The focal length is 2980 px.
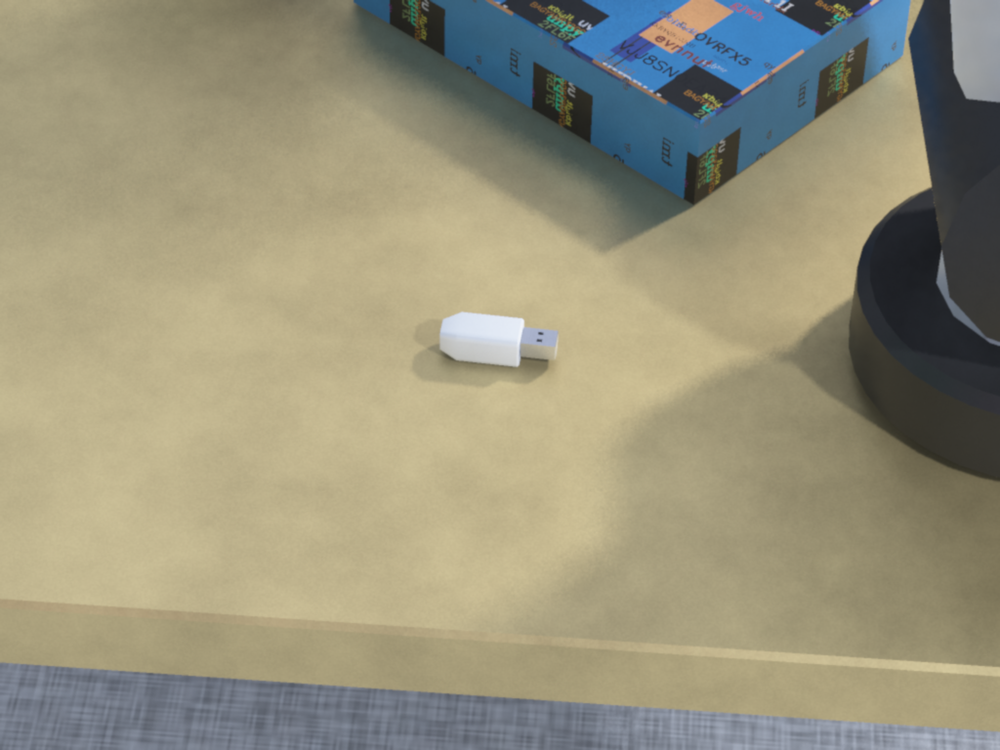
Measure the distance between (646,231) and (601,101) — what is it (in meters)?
0.053

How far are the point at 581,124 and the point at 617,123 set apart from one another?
2.0cm

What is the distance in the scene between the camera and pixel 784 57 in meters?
1.068

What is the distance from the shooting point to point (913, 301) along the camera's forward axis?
3.217ft

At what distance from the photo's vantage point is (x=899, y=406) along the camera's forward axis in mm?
975

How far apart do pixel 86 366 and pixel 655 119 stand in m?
0.220

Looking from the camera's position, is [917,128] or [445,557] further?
[917,128]

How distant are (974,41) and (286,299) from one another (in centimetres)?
26.3

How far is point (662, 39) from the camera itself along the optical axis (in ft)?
3.525

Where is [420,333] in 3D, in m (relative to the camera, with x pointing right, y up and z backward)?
(-0.027, 0.014, -1.016)

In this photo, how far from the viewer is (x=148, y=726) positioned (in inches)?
78.58

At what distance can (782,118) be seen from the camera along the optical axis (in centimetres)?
108.5

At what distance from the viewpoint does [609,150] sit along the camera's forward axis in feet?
3.559

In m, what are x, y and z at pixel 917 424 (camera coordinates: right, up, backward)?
(0.136, -0.016, -0.972)

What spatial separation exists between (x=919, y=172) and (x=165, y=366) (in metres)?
0.286

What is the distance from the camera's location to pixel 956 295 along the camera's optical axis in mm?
922

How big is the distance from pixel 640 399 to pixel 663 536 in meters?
0.063

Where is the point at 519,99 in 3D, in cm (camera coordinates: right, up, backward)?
(0.7, 10.2, -110.7)

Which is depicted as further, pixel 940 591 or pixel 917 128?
pixel 917 128

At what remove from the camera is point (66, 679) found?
2024mm
